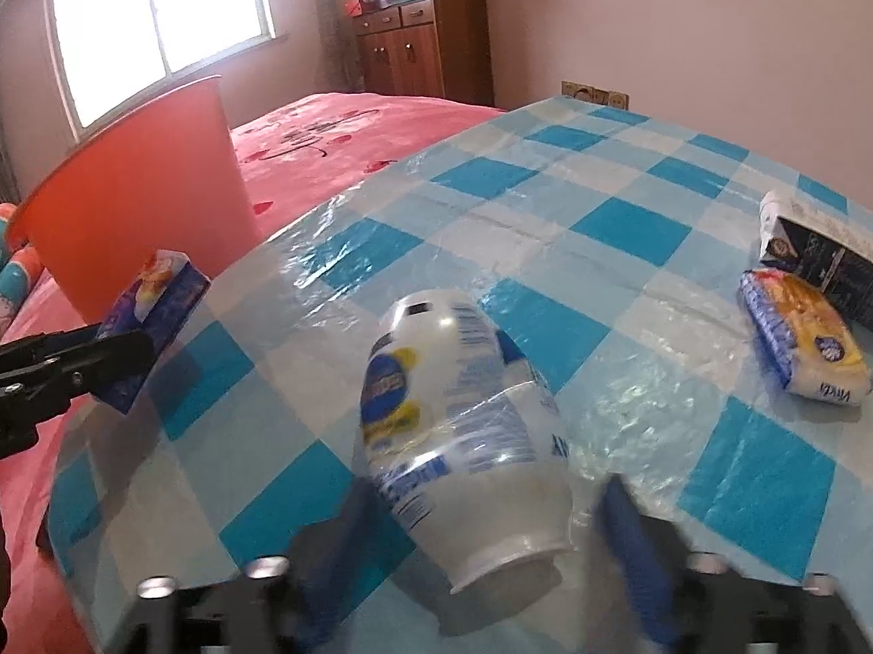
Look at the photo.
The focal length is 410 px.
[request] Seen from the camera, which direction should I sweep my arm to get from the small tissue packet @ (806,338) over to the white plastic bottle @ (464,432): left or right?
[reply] left
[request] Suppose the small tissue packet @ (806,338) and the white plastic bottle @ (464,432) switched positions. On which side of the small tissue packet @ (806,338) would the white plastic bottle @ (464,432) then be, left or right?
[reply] right
